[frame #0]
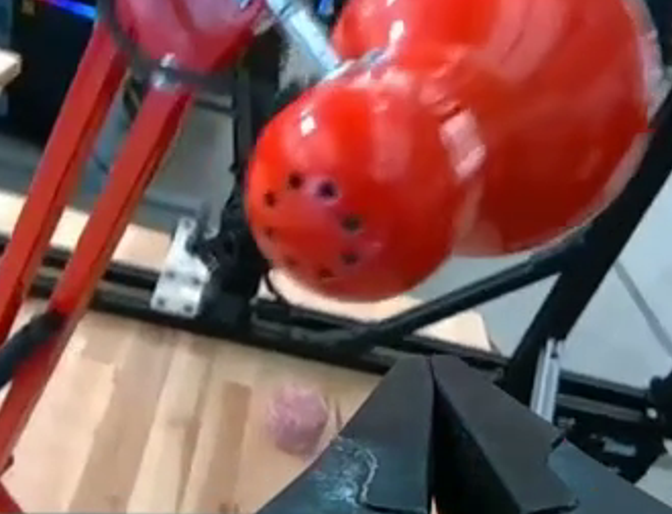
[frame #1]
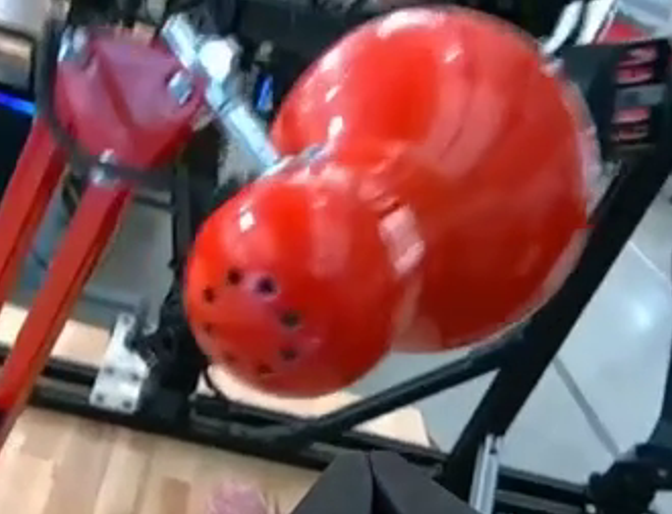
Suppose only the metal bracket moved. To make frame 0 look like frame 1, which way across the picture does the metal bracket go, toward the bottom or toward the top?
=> toward the bottom
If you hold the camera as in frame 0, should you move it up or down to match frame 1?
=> up
